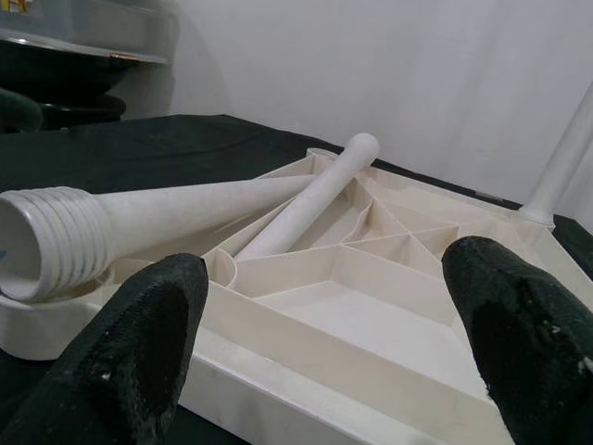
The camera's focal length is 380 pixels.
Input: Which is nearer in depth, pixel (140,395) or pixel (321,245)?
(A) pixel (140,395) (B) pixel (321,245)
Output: (A)
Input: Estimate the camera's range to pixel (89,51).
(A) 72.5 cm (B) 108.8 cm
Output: (A)
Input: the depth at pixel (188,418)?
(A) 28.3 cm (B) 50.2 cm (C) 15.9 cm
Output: (C)
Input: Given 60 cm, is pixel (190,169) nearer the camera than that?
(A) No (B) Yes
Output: (B)
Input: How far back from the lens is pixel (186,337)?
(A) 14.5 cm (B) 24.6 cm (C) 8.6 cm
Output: (C)
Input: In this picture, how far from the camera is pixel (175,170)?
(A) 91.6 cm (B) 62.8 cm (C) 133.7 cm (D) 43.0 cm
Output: (D)
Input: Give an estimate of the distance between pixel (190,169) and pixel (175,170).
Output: 1.8 cm
